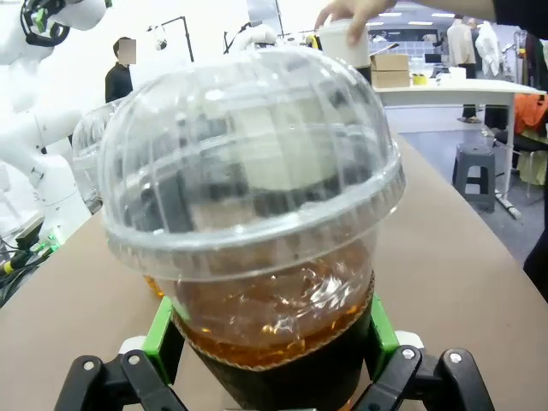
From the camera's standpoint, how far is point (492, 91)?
1324 mm

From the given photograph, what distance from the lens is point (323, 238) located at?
0.064 meters

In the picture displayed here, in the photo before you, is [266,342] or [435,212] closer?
[266,342]

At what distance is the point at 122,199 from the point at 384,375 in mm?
87

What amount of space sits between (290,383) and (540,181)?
285.8 centimetres

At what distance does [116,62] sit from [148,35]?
0.406 metres

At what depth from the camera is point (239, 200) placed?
64 mm

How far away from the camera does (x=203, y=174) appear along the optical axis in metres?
0.064

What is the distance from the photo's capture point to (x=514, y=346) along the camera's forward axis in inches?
5.98

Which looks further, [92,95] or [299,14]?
[299,14]

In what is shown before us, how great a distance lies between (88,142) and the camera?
0.629 feet

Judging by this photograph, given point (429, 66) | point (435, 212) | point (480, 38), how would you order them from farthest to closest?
point (480, 38), point (429, 66), point (435, 212)

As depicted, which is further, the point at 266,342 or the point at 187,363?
the point at 187,363

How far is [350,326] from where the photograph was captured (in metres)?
0.086

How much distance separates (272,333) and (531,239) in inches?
82.25

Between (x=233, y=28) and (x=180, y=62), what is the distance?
590 mm

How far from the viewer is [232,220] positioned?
0.064 m

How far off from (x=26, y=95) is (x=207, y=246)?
85.6 cm

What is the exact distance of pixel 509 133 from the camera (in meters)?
1.659

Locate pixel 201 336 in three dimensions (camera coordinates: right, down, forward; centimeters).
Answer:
(-2.1, 3.5, 8.4)

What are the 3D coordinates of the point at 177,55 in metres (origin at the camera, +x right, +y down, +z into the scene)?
(-0.800, -1.307, 2.230)

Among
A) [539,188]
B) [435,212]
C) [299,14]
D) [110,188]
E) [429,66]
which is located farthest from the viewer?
[299,14]

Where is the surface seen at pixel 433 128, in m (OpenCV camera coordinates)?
(2.246, -1.215, 3.894)
